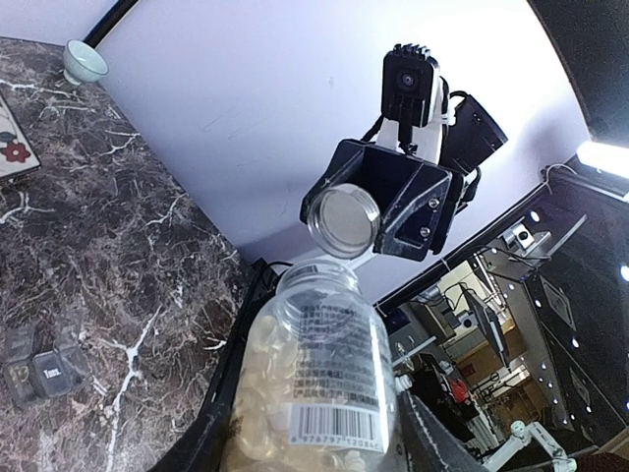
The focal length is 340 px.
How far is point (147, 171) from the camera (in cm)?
60.8
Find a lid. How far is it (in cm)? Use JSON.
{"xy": [340, 208], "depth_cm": 18.1}
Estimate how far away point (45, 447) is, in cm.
18.5
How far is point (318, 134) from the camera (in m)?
0.72
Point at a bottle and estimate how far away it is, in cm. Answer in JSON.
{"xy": [318, 364], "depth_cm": 8.7}
